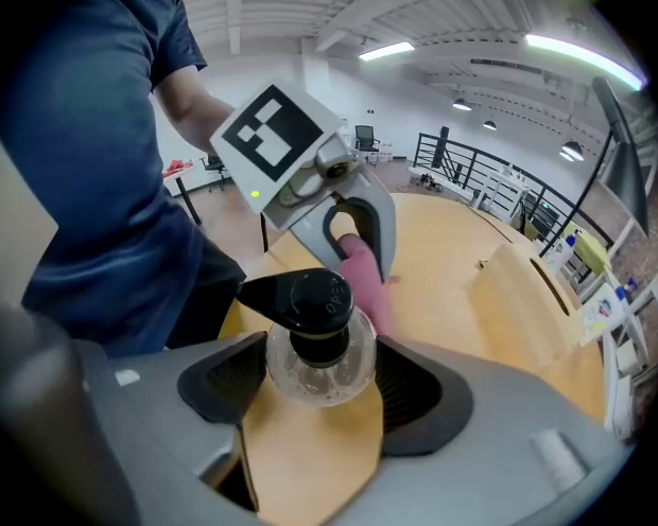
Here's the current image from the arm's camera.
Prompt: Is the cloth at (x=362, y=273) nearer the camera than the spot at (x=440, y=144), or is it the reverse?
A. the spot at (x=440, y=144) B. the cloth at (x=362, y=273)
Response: B.

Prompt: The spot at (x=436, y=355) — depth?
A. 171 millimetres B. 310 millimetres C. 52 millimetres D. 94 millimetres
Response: C.

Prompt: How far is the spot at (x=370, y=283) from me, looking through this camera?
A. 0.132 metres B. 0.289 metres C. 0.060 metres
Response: A.

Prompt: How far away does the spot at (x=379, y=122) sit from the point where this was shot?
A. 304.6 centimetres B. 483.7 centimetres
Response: A.

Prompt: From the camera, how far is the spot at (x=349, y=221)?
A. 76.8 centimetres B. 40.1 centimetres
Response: B.

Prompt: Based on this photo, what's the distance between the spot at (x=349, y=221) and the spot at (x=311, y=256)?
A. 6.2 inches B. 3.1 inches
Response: A.

